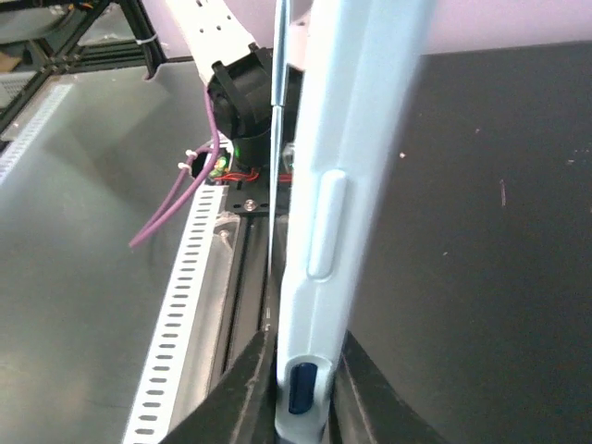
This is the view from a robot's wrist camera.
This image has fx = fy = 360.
**Less than 0.87 m from the camera: is that where the point at (56, 252) is?**
Yep.

**Depth to the point at (184, 301), please. (in meters)**
0.398 m.

**Could you estimate how far the point at (87, 83) is from the camera, in meters?**
0.723 m.

**How far does the camera sit from the point at (370, 269), in meters?**
0.391 m.

**The point at (56, 252) from the point at (184, 301), distance, in meters?**
0.204 m.

**From the camera, how far is the point at (187, 143), in meters?**
0.562 m.

